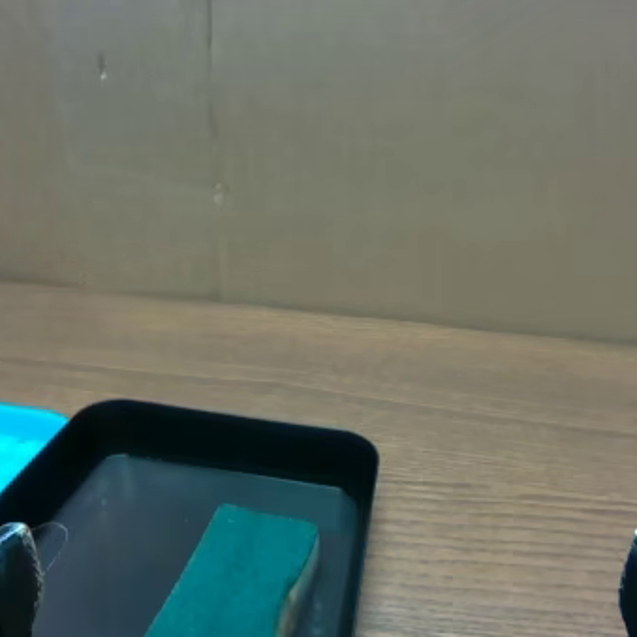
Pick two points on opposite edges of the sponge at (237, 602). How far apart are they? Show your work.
Physical size ≈ 5.5 cm
Opposite edges: (178, 582), (293, 622)
Size in the image = √((293 - 178)² + (622 - 582)²) = 122 px
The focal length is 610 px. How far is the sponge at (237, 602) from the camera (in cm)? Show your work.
Distance from the camera = focal length · physical size / size in the image = 610 · 5.5 / 122 = 27.5 cm
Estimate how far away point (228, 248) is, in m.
0.627
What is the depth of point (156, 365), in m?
0.520
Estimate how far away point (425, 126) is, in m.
0.551
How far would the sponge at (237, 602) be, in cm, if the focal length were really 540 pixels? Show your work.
Distance from the camera = focal length · physical size / size in the image = 540 · 5.5 / 122 = 24.3 cm
